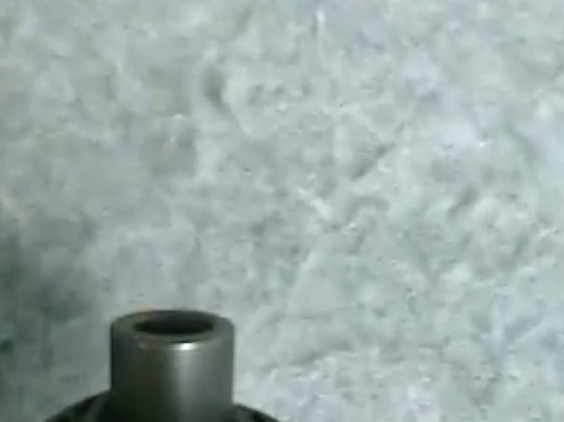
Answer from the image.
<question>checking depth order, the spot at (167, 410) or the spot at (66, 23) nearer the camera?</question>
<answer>The spot at (167, 410).</answer>
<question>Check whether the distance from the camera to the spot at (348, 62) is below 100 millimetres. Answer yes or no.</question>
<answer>No.</answer>
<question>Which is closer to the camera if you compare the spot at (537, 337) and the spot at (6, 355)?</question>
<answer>The spot at (6, 355).</answer>
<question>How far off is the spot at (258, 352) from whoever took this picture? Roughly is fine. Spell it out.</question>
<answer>One hundred eighty-seven millimetres.</answer>
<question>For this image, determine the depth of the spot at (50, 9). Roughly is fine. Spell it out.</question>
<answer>Two hundred ten millimetres.</answer>
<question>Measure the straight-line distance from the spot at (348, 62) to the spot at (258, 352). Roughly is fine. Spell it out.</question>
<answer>Eighty-eight millimetres.</answer>
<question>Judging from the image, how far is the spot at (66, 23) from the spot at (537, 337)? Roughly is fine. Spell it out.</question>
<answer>One hundred forty-nine millimetres.</answer>
